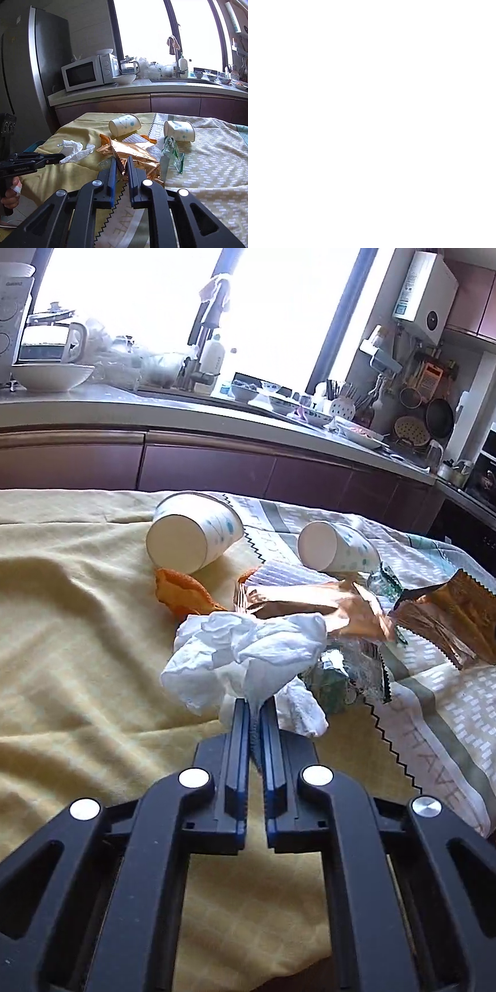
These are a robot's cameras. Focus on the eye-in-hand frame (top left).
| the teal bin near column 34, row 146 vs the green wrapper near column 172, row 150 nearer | The green wrapper. |
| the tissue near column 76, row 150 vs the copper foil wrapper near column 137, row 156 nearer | The copper foil wrapper. |
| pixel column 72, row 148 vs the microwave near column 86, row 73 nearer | Pixel column 72, row 148. |
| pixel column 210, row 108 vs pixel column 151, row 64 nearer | Pixel column 210, row 108. |
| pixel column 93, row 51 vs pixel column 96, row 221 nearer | Pixel column 96, row 221. |
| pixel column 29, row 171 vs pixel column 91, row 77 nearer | Pixel column 29, row 171. |
